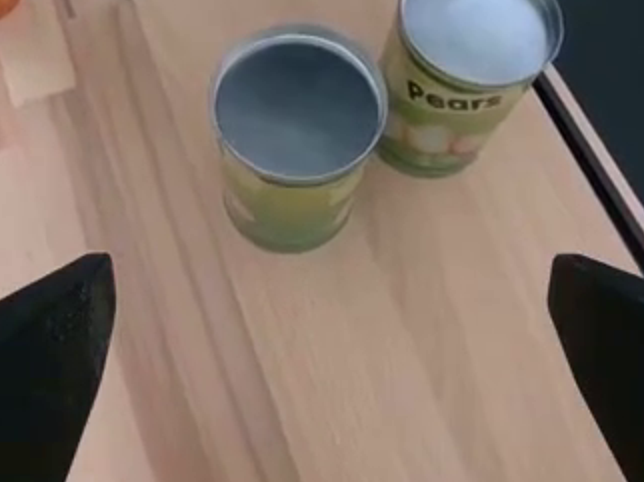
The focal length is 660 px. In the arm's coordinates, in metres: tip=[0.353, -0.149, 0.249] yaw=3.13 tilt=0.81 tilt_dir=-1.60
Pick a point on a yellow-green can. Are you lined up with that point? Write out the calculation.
Yellow-green can: pixel (297, 131)
Where the gripper would land if lowered vertically: (294, 411)
Offset right in the image ~ -0.003 m
Offset up in the image ~ 0.090 m
Image right, in the arm's axes = (cos(yaw), sin(yaw)) = (cos(3.13), sin(3.13)) = (-1.000, 0.012)
Image up, in the arm's axes = (-sin(yaw), cos(yaw)) = (-0.012, -1.000)
Move = offset right * image right + offset up * image up = -0.003 * (-1.000, 0.012) + 0.090 * (-0.012, -1.000) = (0.002, -0.090) m
New position = tip + move = (0.353, -0.149) + (0.002, -0.090) = (0.355, -0.239) m
Distance to move = sqrt(0.002**2 + (-0.090)**2) = 0.090 m
Lined up (within 0.02 m)? 0.090 >= 0.02, so no
